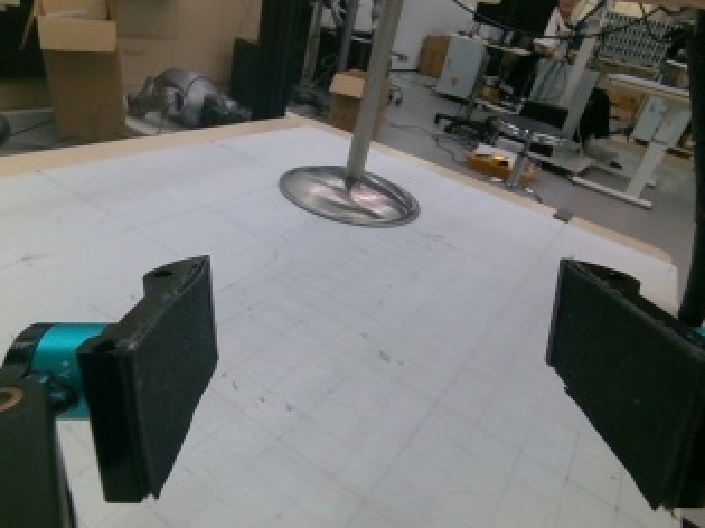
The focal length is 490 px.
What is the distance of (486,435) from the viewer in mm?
253

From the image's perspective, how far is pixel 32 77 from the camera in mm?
2126

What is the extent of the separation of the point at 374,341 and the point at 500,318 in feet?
0.358

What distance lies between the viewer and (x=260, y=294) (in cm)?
32.0

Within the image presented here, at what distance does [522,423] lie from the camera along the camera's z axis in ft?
0.873

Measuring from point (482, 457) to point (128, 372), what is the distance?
8.57 inches

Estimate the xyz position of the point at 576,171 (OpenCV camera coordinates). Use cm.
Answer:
(154.7, -64.5, 341.0)

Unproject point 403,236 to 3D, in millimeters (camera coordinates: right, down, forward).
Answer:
(47, -26, 450)

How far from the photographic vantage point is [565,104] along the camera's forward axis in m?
3.518

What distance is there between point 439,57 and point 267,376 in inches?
189.09

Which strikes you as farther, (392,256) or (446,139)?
(446,139)

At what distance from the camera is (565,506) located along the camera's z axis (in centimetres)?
22.5

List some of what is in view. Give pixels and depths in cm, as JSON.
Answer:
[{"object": "bowl", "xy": [348, 198], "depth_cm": 48.5}]

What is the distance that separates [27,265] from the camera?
11.52 inches

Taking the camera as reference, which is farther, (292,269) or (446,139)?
(446,139)

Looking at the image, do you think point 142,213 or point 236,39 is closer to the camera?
point 142,213

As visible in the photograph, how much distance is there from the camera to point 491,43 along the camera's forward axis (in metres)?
3.627

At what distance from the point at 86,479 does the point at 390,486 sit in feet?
0.409
